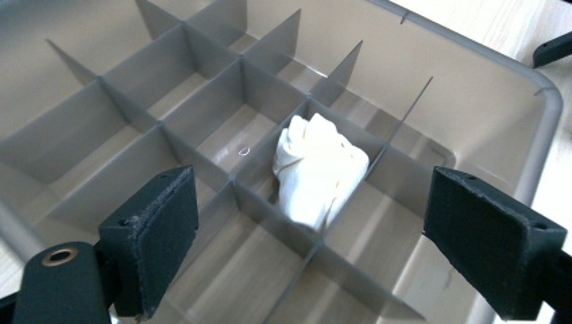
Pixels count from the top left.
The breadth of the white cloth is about 5.2 centimetres.
